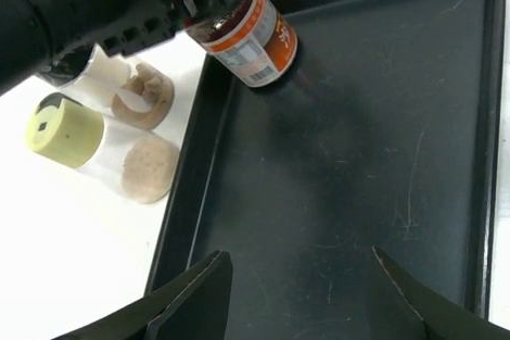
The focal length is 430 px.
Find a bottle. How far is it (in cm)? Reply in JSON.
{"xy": [129, 159], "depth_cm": 33.9}
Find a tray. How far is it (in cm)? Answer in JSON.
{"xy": [368, 150], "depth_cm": 29.4}
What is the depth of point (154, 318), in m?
0.086
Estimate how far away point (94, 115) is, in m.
0.315
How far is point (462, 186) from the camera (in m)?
0.255
